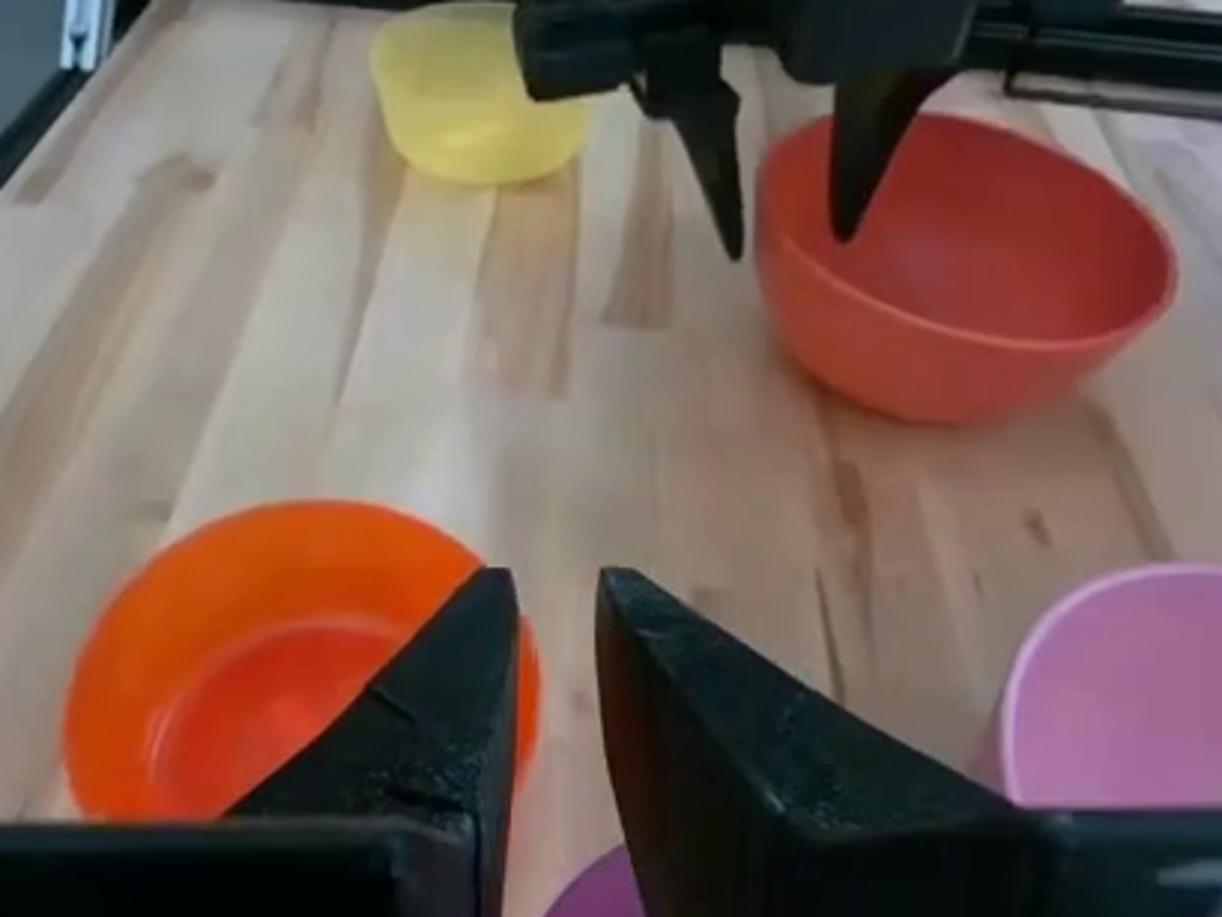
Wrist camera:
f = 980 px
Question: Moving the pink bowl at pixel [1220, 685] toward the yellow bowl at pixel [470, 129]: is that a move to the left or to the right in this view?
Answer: Left.

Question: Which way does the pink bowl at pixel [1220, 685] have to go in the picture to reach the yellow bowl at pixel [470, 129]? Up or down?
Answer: Up.

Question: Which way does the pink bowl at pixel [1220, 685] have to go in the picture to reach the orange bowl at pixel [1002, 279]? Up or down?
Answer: Up.

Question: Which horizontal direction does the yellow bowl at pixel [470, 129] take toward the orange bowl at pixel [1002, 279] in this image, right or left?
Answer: Right.

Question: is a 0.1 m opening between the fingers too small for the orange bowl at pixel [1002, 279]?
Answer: Yes.

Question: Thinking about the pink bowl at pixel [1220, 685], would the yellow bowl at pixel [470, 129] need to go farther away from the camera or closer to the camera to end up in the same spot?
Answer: Closer.

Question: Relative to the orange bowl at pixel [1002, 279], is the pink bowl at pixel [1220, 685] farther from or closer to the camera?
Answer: Closer.

